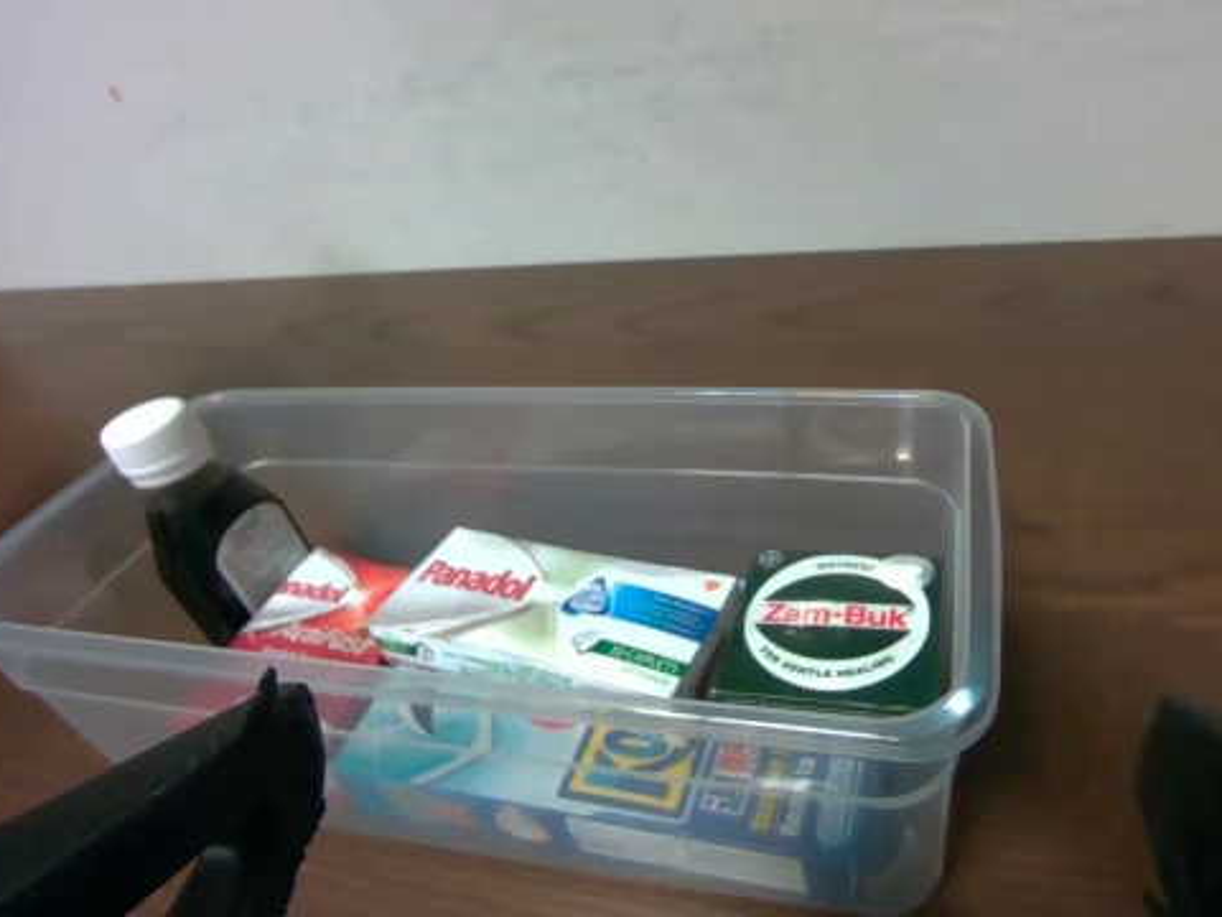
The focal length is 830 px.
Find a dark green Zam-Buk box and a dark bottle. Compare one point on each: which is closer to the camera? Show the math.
Dark green Zam-Buk box: at (833, 650), depth ≈ 24.0 cm
Dark bottle: at (230, 543), depth ≈ 31.5 cm
Comparison: 24.0 < 31.5
Closer to the camera: dark green Zam-Buk box
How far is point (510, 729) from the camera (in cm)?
22.6
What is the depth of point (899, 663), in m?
0.23
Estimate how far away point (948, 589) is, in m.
0.26
